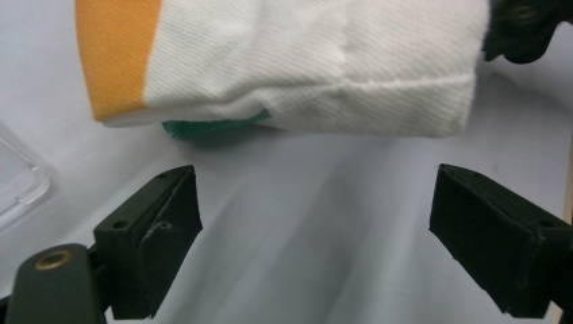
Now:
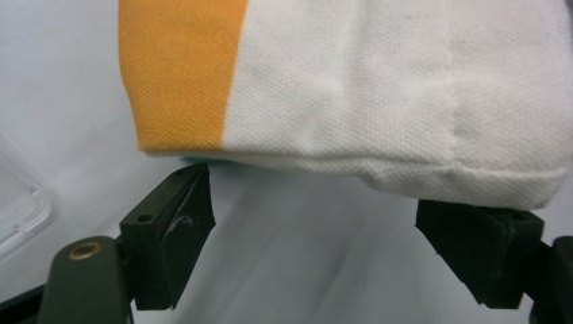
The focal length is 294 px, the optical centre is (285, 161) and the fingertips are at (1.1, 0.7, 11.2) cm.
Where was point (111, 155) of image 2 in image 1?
[106, 134]
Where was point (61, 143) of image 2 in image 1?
[57, 123]
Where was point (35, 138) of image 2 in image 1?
[32, 118]
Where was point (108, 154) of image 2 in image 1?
[103, 133]
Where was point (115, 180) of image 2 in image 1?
[111, 156]
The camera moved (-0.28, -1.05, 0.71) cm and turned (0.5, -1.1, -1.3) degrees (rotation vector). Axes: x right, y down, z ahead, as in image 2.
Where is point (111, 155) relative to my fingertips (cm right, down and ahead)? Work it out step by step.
In image 1: (106, 134)
Lens distortion: small
Corrected for the turn = (106, 134) rotated by (-0.5, 1.1, 1.3) degrees = (114, 133)
Disparity in y = 133 - 155 = -22 px
Pixels from centre = 133 - 161 = -28 px
Depth = (focal length × move down - pixels from centre × move ahead) / disparity = (294 × (-1.05) - (-28) × 0.71) / (-22) = (-308.7 - (-19.88)) / (-22) = -288.82 / (-22) = 13.1 cm
Right of the camera = (x - centre x) × depth / focal length = (111 - 285) × 13.1 / 294 = -7.8 cm
Down from the camera = (y - centre y) × depth / focal length = (155 - 161) × 13.1 / 294 = -0.3 cm
From the fingertips = (right, down, depth) - fingertips = (-7.8, -0.3, 13.1) - (1.1, 0.7, 11.2) = (-8.9, -1.0, 1.9) cm
Between the fingers? no
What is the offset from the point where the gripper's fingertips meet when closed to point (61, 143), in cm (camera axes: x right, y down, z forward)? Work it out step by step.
In image 1: (57, 123)
Lens distortion: small
Corrected for the turn = (57, 123) rotated by (-0.5, 1.1, 1.3) degrees = (67, 121)
Disparity in y = 121 - 143 = -22 px
Pixels from centre = 121 - 161 = -40 px
Depth = (focal length × move down - pixels from centre × move ahead) / disparity = (294 × (-1.05) - (-40) × 0.71) / (-22) = (-308.7 - (-28.4)) / (-22) = -280.3 / (-22) = 12.7 cm
Right of the camera = (x - centre x) × depth / focal length = (61 - 285) × 12.7 / 294 = -9.7 cm
Down from the camera = (y - centre y) × depth / focal length = (143 - 161) × 12.7 / 294 = -0.8 cm
From the fingertips = (right, down, depth) - fingertips = (-9.7, -0.8, 12.7) - (1.1, 0.7, 11.2) = (-10.8, -1.5, 1.5) cm
Between the fingers? no
